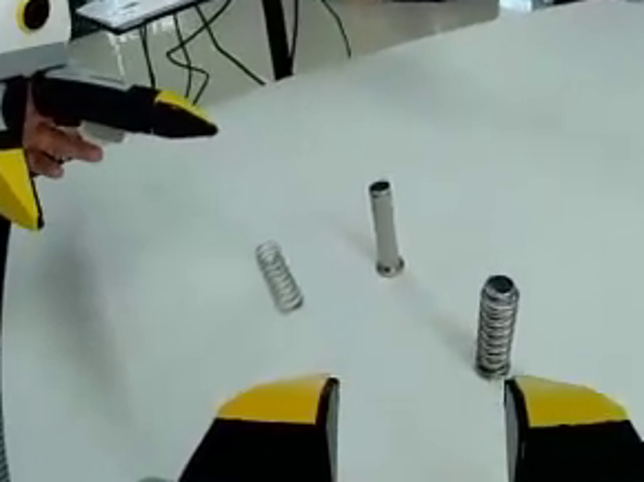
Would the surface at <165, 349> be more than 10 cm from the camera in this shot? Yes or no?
yes
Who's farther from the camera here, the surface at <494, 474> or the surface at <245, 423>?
the surface at <494, 474>
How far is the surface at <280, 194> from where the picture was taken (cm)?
39.0 cm
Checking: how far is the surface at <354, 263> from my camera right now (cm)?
30.3 cm
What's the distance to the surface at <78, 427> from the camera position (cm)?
21.9 cm
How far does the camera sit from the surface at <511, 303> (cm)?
18.2 cm
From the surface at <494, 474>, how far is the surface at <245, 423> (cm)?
12.8 cm
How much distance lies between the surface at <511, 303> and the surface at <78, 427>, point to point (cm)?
23.0 cm
